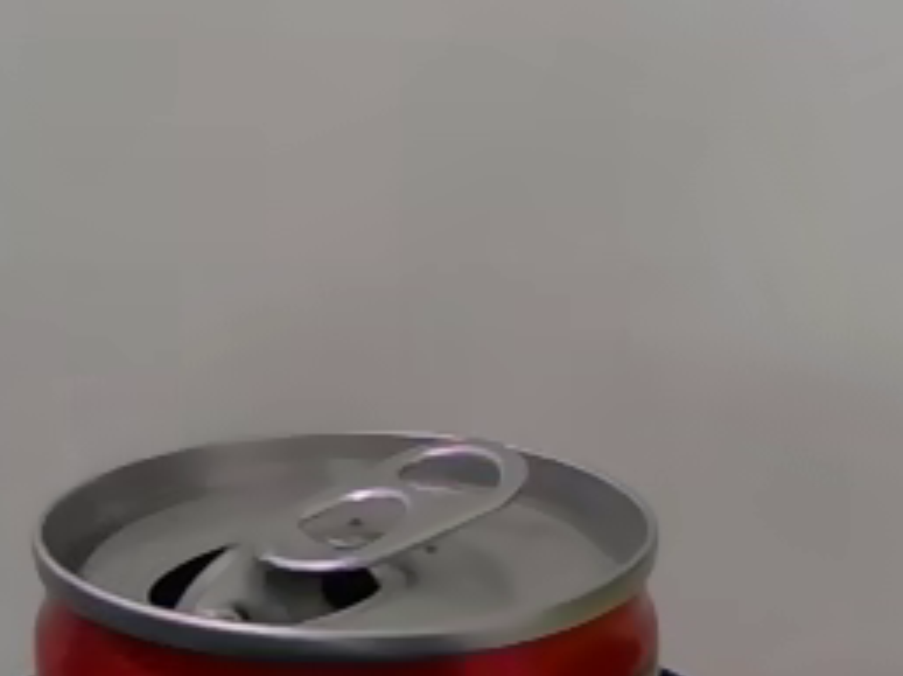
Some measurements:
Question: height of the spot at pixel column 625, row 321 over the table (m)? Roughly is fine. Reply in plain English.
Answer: Its height is 0.00 m.

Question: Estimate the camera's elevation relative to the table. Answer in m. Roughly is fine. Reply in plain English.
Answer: It's 0.23 m up.

